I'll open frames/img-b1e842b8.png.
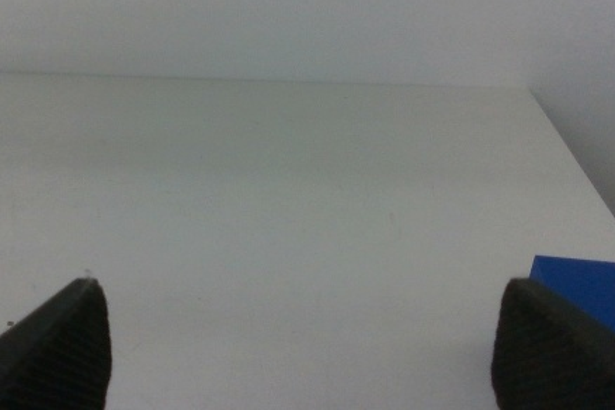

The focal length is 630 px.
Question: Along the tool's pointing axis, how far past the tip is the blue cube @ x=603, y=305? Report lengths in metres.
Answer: 0.140

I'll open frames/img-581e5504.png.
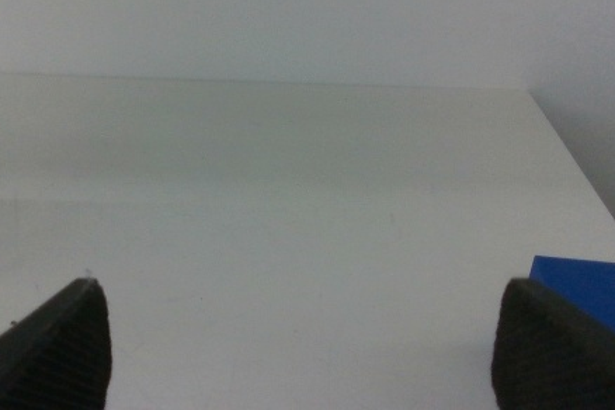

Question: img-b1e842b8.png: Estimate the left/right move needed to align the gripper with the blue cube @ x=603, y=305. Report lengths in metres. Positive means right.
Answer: +0.139

